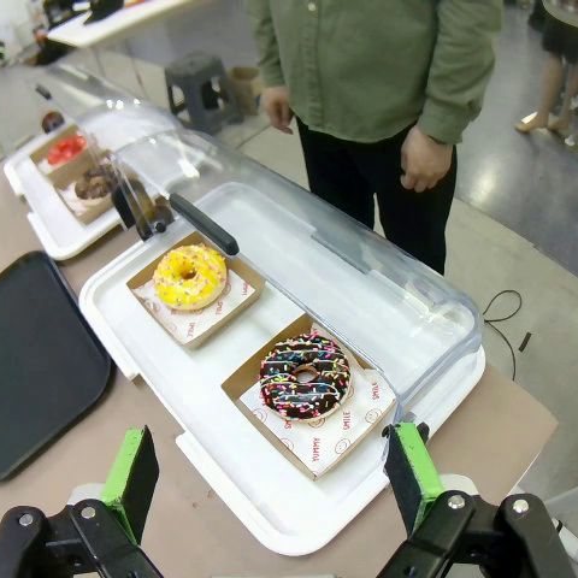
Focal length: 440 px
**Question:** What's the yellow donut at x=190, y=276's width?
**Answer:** 0.089 metres or so.

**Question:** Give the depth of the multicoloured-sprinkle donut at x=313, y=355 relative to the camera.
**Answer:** 0.431 metres, roughly.

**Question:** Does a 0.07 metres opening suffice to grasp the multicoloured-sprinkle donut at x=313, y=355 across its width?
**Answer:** No

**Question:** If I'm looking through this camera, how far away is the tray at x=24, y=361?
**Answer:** About 0.520 metres from the camera.

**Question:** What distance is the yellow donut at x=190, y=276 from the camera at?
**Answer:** I'd estimate 0.533 metres.

